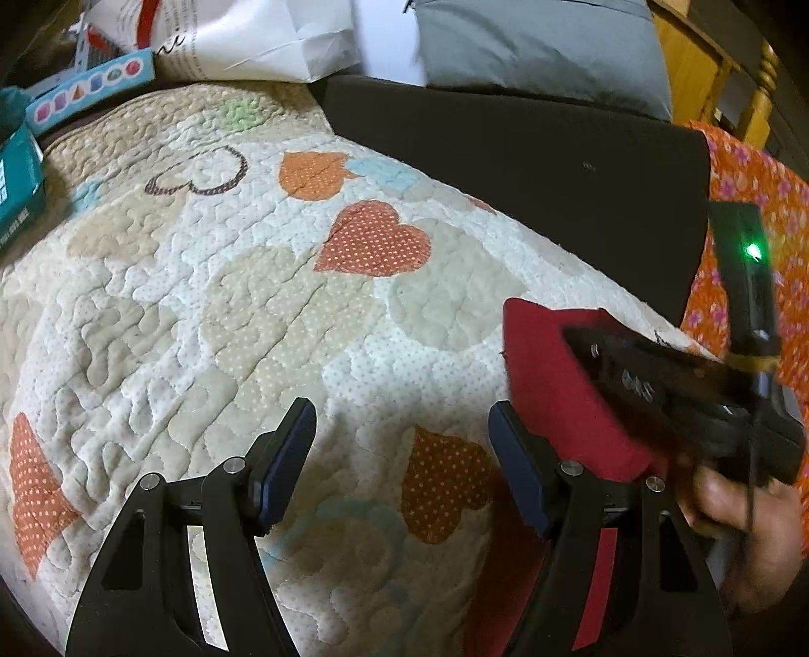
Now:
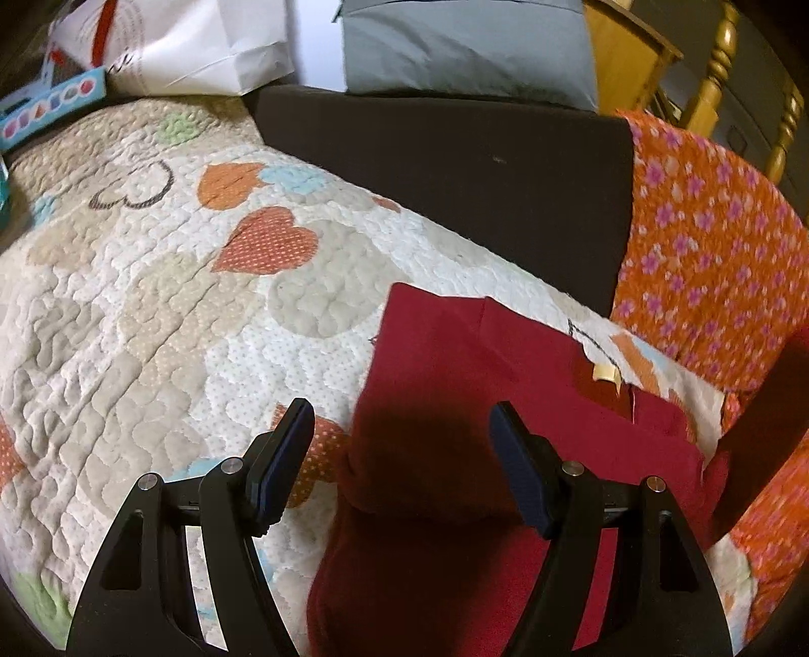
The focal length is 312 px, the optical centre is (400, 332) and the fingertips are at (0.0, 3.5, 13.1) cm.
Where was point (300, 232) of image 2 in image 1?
[408, 231]
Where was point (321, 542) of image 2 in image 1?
[468, 575]
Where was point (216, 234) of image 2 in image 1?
[313, 227]
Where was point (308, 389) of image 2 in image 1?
[447, 410]
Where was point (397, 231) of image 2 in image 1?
[502, 235]
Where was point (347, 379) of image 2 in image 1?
[485, 396]
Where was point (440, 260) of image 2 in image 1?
[546, 268]
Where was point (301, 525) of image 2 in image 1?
[449, 559]
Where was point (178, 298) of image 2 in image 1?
[279, 301]
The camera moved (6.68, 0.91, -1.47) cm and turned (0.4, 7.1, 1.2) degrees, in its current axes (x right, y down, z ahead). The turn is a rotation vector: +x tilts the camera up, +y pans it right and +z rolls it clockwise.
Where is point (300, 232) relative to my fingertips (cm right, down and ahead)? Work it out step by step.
Match in image 1: (408, 231)
Lens distortion: too large to triangulate
Estimated depth ~ 27.0 cm
Right of the camera ~ -9.4 cm
Down from the camera ~ -9.3 cm
Offset = (right, down, depth) - fingertips = (-9.4, -9.3, 27.0) - (0.0, 3.5, 13.1) = (-9.4, -12.8, 13.9) cm
Between the fingers? no
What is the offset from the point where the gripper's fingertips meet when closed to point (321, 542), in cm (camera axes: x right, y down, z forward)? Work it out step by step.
Match in image 1: (468, 575)
Lens distortion: too large to triangulate
Estimated depth ~ 14.0 cm
Right of the camera ~ -4.4 cm
Down from the camera ~ 11.7 cm
Offset = (right, down, depth) - fingertips = (-4.4, 11.7, 14.0) - (0.0, 3.5, 13.1) = (-4.4, 8.2, 0.9) cm
Between the fingers? no
